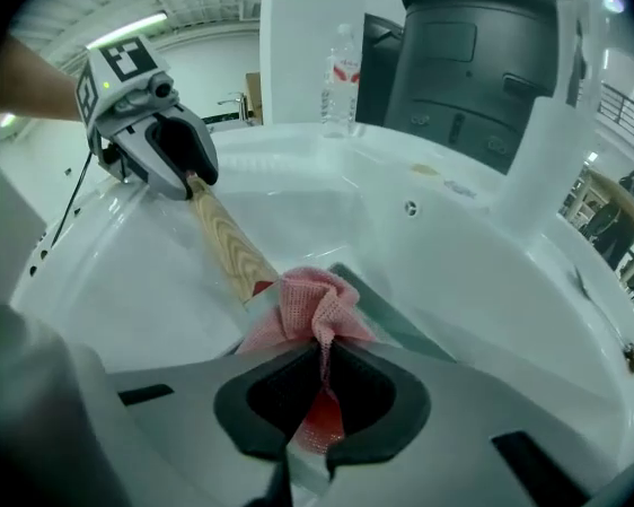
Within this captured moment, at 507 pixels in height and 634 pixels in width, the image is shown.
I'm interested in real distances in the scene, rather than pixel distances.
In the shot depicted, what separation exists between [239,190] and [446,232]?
9.46 inches

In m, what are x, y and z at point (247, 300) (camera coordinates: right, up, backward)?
(-0.060, -0.040, -0.139)

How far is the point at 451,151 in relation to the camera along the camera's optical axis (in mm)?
182

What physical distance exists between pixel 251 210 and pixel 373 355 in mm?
205

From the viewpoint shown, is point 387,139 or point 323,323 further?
point 387,139

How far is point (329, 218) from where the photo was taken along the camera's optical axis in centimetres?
25.6

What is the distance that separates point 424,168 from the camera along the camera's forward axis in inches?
7.19

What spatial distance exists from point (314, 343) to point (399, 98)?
0.665 meters

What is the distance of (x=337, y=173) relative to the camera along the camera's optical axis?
0.933ft

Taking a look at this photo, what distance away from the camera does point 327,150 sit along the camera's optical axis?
0.319m

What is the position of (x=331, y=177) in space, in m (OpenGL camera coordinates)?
(0.022, 0.126, -0.268)

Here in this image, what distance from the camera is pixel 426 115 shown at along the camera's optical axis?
0.348m

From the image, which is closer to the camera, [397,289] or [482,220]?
[482,220]

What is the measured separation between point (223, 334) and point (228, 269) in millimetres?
93

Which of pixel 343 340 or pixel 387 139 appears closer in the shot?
pixel 343 340

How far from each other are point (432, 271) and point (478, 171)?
14.8 centimetres

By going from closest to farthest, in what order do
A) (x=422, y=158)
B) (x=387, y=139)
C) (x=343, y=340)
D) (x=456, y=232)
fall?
1. (x=343, y=340)
2. (x=456, y=232)
3. (x=422, y=158)
4. (x=387, y=139)

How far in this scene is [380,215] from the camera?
0.731 ft

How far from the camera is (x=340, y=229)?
27.0 centimetres

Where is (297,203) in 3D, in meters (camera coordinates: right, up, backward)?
(-0.028, 0.068, -0.230)

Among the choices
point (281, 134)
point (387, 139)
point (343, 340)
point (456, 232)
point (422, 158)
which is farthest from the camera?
point (281, 134)

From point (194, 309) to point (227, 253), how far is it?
0.101m

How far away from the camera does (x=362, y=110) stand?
510 mm
